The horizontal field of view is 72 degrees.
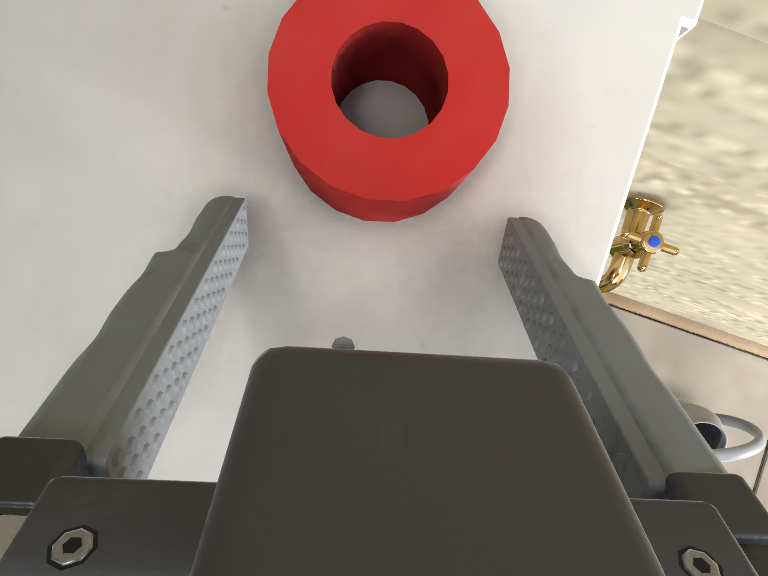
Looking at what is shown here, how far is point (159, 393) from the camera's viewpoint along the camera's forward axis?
9.6cm

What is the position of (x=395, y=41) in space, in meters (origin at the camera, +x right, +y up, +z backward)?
(0.003, 0.072, -0.153)

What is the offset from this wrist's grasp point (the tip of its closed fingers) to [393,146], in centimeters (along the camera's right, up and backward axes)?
(0.5, 2.0, 2.6)

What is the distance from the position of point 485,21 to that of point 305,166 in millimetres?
63

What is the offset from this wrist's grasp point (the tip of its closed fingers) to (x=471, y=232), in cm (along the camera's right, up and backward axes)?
(3.2, 0.1, -1.3)

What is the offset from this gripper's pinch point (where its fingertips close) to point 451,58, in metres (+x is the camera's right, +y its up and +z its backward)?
(0.021, 0.044, 0.025)

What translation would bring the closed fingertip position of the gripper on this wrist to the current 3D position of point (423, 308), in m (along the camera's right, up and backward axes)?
(0.016, -0.025, -0.011)

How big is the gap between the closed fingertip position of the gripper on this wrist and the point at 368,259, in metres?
0.01

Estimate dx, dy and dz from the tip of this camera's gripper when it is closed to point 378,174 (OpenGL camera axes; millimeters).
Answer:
(1, 12, 27)

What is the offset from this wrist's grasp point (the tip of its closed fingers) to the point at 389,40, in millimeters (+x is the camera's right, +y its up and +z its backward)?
(4, 54, 15)

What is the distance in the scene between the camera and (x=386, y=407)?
4.4 cm

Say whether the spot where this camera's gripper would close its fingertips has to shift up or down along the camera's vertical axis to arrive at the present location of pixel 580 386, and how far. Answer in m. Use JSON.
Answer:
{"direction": "down", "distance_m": 0.038}

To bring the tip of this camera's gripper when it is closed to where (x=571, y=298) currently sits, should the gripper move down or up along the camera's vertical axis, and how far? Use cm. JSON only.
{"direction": "down", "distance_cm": 2.1}

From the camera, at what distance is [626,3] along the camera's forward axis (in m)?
0.19

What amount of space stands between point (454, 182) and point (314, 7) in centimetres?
6.0

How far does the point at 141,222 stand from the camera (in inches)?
6.86

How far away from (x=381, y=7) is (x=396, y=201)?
5.2cm

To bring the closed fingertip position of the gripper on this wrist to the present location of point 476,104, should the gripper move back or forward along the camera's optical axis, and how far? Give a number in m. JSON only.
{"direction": "back", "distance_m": 0.025}

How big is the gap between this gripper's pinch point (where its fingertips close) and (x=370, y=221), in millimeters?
12

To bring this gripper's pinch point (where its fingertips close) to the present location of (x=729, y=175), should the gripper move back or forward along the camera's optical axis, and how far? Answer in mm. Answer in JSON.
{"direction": "forward", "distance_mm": 344}
